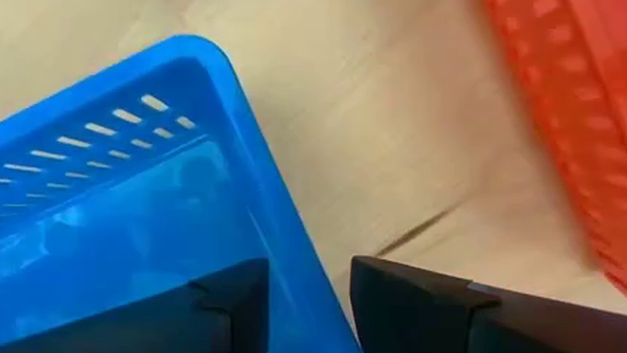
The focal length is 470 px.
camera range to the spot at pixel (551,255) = 150 millimeters
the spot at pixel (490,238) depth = 148 millimeters
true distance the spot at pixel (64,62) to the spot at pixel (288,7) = 70 millimeters
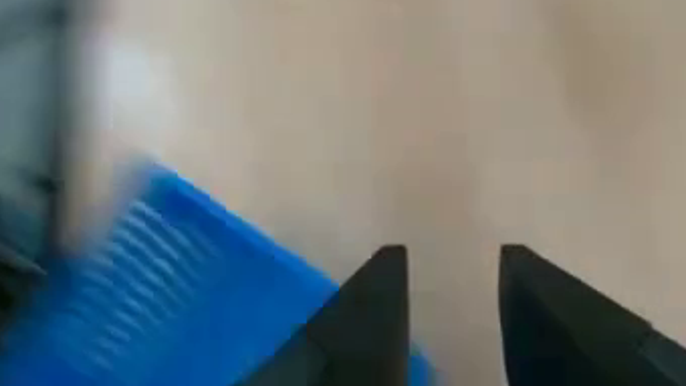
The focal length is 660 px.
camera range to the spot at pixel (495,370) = 240 millimeters
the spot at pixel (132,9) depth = 415 millimeters
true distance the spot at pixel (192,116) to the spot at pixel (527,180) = 188 millimeters
